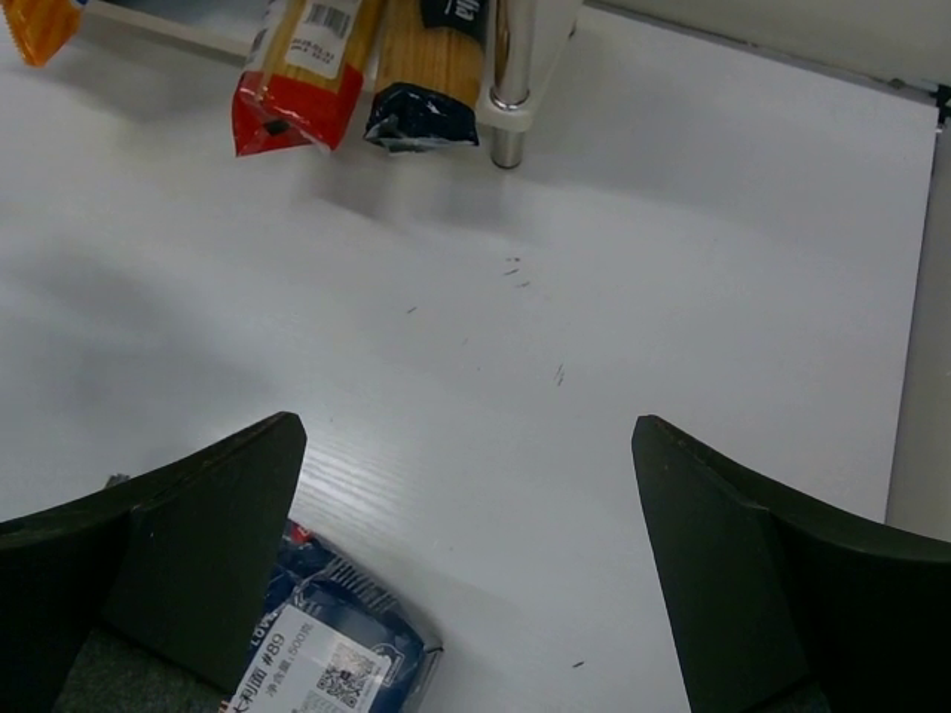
Question: How far in front of the end effector tip, along its axis, is the silver shelf leg located at (507,77)?
(A) 31 centimetres
(B) 17 centimetres
(C) 58 centimetres
Answer: (A) 31 centimetres

Question: Is the pointing axis of your fingers within 4 centimetres of the silver shelf leg located at (507,77)?
(A) No
(B) Yes
Answer: (A) No

